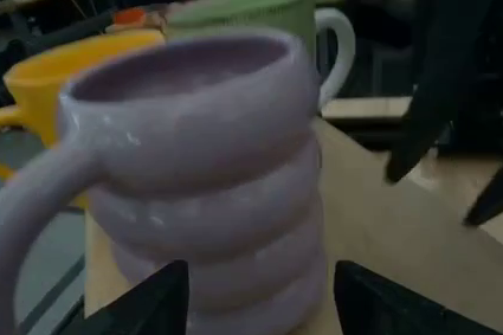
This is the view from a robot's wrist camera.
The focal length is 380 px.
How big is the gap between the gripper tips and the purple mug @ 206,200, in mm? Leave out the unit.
30

